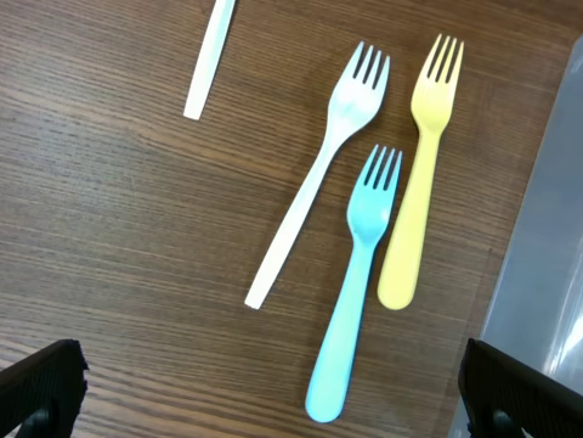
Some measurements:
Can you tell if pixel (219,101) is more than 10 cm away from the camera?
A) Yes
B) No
A
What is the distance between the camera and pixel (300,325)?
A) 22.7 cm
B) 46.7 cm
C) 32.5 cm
A
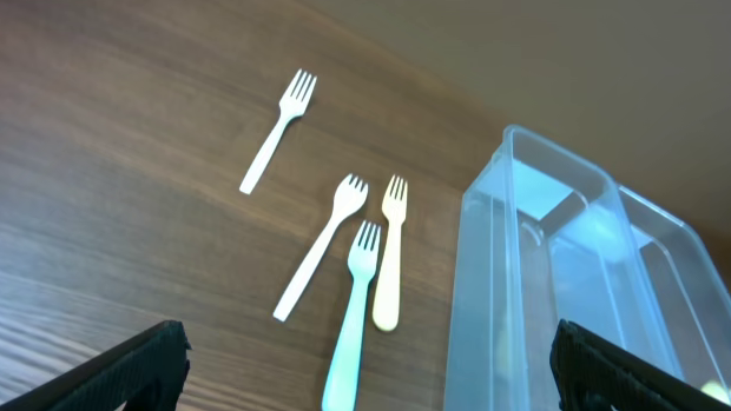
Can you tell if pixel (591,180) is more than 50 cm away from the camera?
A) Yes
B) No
B
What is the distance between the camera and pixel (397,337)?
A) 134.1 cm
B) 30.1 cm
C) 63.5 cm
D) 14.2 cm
B
